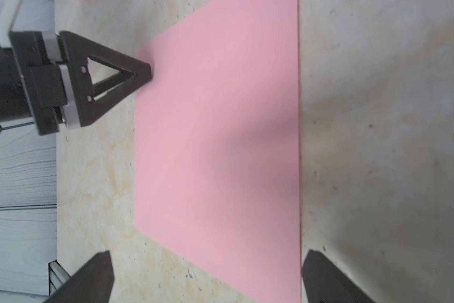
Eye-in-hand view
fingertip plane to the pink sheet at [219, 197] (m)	0.056
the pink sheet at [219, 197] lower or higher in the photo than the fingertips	higher
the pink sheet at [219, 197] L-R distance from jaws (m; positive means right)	0.006
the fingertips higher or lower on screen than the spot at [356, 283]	higher
